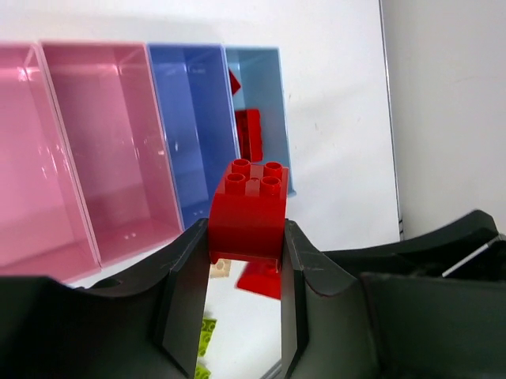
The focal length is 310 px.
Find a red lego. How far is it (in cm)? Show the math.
Location: (248, 207)
Endpoints: (211, 209), (285, 216)
Apparent span = sqrt((285 - 211)^2 + (216 - 209)^2) = 74 px
Actual span ≈ 3.2 cm
Depth = focal length * actual span / apparent span = 310 * 3.2 / 74 = 13.4 cm
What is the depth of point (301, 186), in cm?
48.7
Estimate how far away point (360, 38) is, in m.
0.546
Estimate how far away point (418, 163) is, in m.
0.698
